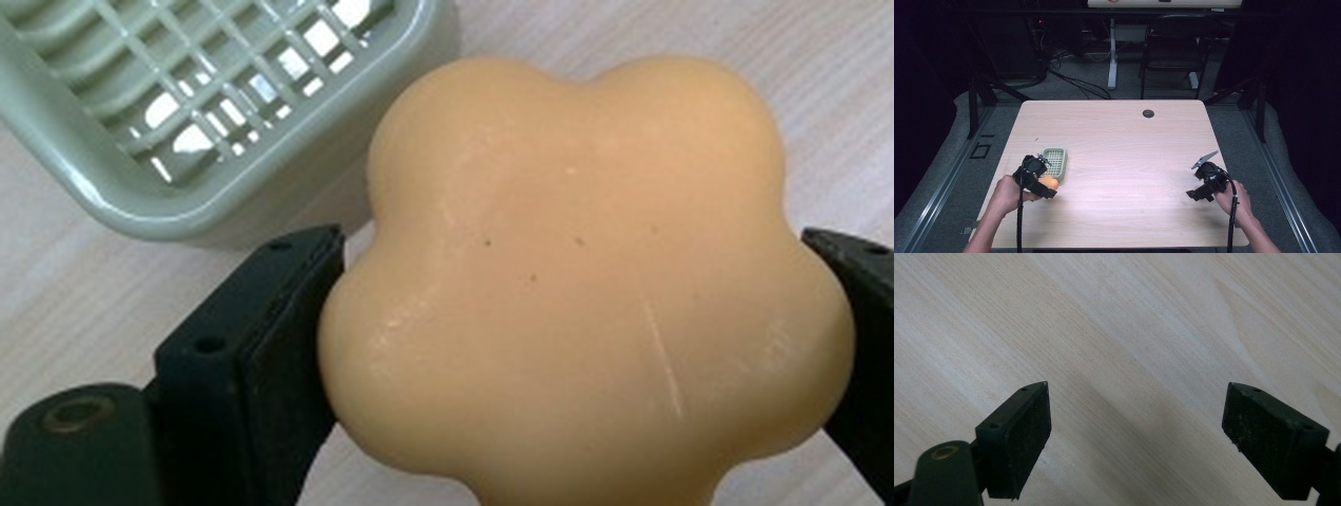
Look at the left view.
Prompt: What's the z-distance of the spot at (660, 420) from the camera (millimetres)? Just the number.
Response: 65

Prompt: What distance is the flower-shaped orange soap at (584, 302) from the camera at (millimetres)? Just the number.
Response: 67

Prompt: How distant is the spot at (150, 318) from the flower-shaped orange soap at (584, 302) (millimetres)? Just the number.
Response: 132

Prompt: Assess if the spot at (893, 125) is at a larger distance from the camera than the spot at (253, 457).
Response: yes

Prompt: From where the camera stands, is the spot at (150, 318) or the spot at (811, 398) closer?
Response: spot at (811, 398)

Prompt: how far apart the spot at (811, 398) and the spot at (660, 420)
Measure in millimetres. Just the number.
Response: 18

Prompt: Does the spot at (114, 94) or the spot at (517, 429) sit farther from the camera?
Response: spot at (114, 94)

